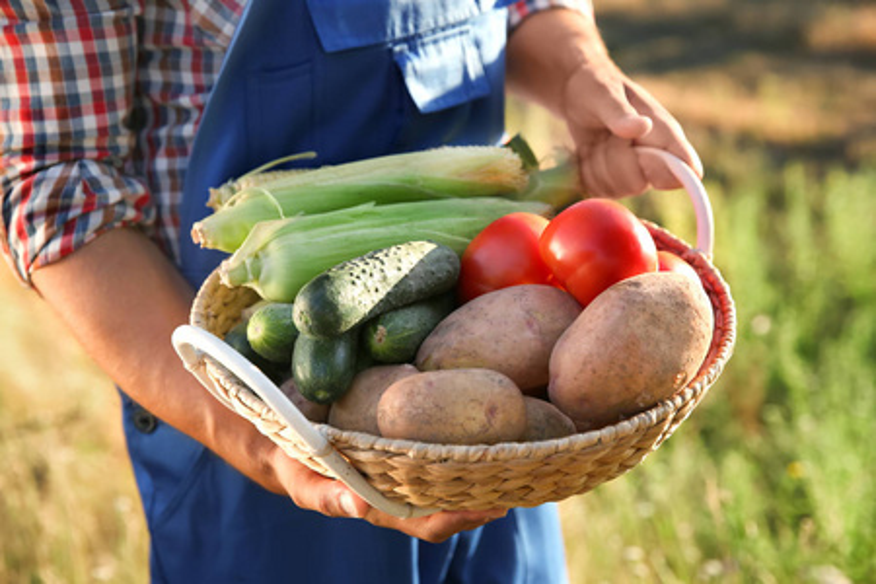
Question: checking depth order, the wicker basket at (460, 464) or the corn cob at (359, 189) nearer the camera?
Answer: the wicker basket

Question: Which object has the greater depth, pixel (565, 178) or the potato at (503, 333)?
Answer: pixel (565, 178)

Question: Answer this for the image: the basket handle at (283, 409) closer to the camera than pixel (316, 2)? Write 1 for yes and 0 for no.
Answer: 1

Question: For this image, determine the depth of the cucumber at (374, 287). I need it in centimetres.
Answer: approximately 95.1 cm

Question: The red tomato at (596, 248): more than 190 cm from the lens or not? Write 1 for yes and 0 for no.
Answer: 0

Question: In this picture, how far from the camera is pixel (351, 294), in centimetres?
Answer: approximately 93.2 cm

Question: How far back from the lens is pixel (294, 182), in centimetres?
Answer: approximately 106.8 cm

